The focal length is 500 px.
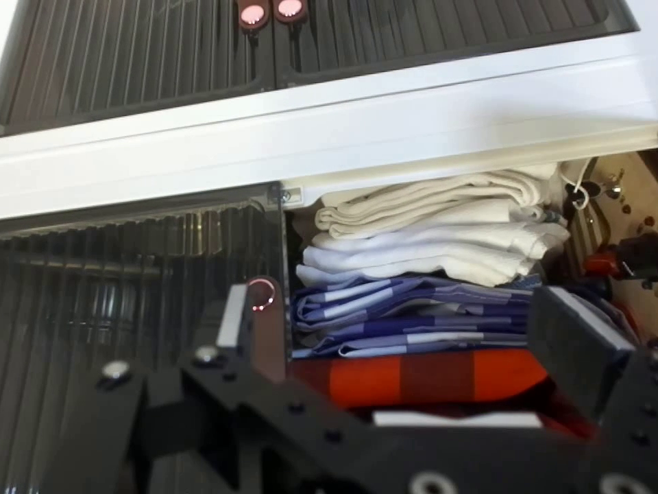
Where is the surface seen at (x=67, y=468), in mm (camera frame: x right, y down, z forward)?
(-43, 36, 79)

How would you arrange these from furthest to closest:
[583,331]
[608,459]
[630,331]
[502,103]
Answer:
[630,331], [502,103], [583,331], [608,459]

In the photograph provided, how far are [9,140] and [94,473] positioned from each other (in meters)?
0.307

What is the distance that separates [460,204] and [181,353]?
195 mm

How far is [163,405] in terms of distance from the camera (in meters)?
0.105

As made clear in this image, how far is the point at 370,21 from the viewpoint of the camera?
32.0 centimetres

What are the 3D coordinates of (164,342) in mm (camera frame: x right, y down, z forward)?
(-82, 47, 244)

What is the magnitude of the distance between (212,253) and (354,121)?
4.27 inches

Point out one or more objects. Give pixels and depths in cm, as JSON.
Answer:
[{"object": "red checked cloth", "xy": [437, 378], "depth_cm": 30.3}]

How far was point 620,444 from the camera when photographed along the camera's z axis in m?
0.085

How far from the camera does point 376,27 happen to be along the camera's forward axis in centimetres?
31.7

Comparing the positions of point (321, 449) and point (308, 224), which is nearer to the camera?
point (321, 449)

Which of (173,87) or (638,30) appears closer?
(638,30)

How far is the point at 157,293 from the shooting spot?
0.841 feet

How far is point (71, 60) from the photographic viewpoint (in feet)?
1.134

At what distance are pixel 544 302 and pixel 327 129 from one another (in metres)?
0.168

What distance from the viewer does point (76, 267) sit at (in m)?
0.268

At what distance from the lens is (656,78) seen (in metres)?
0.259
